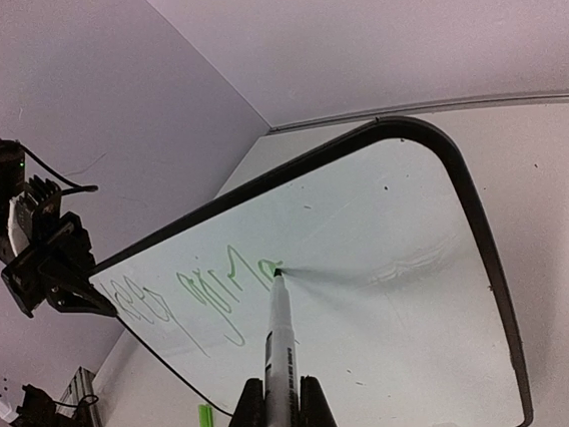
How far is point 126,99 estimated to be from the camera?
66.5 cm

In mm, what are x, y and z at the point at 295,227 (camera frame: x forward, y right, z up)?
(127, 4, -5)

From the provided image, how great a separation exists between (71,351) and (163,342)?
56.2 centimetres

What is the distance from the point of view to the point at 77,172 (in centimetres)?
62.2

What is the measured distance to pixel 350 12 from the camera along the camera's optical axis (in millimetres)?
453

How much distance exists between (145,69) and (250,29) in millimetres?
259

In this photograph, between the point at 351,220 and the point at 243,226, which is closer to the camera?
the point at 351,220

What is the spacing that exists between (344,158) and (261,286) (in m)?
0.08

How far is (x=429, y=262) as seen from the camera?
11.0 cm

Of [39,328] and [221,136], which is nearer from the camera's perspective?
[39,328]

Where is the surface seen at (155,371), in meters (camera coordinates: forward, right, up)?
(0.497, -0.210, -0.257)

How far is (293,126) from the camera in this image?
30.88 inches

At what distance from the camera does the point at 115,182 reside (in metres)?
0.67

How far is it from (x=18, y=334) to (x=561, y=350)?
87.3 cm

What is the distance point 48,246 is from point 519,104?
53.7cm

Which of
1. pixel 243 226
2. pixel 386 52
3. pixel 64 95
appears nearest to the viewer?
pixel 243 226

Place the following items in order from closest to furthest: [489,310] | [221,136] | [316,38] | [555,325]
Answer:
1. [489,310]
2. [555,325]
3. [316,38]
4. [221,136]

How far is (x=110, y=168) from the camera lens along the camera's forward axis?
0.66 m

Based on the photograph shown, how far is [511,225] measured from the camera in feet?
0.88

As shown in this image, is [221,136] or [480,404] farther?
[221,136]

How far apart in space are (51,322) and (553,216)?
85.5cm

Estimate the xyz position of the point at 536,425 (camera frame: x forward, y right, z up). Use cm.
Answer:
(15.9, 17.1, -14.3)

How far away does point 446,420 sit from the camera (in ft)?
0.55
